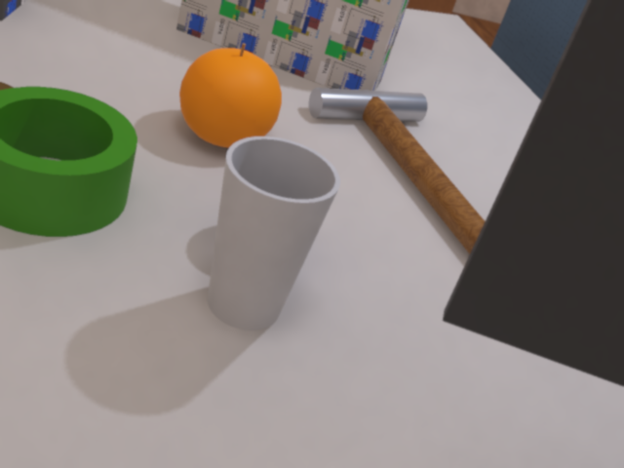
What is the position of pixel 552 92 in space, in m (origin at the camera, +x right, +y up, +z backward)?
(0.089, 0.052, -0.333)

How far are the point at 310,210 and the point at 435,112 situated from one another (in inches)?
16.32

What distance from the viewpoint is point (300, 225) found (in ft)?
1.639

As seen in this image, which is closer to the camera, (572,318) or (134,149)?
(572,318)

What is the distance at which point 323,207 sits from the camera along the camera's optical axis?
1.642 ft

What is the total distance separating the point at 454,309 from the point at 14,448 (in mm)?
224

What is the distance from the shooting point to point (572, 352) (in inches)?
15.38

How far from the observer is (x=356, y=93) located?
2.629 feet

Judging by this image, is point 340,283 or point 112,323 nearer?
point 112,323

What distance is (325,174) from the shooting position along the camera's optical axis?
0.529 metres

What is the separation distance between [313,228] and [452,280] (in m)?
0.179

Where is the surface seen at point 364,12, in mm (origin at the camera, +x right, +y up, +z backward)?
(47, 200, -810)

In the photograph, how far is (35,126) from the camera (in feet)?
2.041

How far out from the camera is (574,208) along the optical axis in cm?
35.5

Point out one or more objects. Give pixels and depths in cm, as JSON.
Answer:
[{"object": "hammer", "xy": [403, 148], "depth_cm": 75.3}]

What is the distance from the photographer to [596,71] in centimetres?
32.5

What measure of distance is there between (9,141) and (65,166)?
0.276 ft
